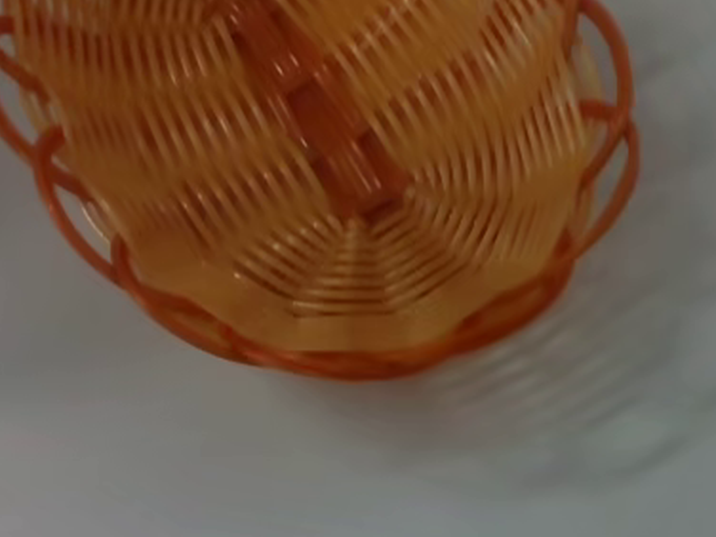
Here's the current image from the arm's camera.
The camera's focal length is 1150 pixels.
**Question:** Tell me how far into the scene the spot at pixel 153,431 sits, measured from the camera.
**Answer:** About 9.9 inches.

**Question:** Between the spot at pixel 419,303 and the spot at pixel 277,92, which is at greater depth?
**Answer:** The spot at pixel 277,92.

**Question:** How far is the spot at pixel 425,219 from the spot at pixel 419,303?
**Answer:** About 0.9 inches.

